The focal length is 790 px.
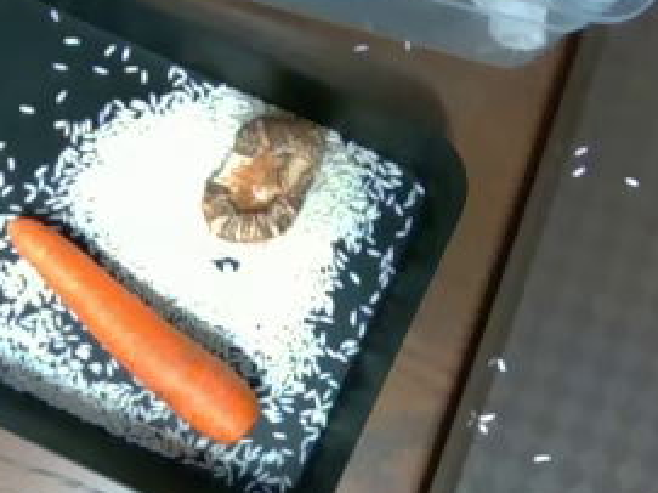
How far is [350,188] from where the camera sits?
367 mm

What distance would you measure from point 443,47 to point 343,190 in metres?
0.080

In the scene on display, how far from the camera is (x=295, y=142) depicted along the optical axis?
13.78 inches

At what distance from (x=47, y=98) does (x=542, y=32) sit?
0.220m

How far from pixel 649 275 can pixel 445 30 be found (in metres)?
0.147

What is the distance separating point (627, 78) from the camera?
38.4cm

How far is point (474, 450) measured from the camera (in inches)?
14.27

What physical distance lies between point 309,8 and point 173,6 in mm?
65

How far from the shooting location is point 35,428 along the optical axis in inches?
13.55

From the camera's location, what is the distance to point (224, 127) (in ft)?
1.195

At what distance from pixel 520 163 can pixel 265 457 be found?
0.588ft

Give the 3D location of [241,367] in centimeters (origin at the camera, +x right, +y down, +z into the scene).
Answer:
(-4.0, 5.5, 35.5)

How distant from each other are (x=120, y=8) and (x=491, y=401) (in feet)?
0.819

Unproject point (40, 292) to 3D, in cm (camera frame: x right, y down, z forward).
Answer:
(-13.3, 2.1, 35.0)

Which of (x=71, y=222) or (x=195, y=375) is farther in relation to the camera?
(x=71, y=222)

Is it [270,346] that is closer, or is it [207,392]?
[207,392]

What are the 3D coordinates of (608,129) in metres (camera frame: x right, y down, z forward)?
(0.129, -0.054, 0.381)

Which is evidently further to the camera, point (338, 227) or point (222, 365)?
point (338, 227)

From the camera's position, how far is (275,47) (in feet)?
1.226

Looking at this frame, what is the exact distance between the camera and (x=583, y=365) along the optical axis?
0.370 m

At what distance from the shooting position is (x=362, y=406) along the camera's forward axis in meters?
0.357
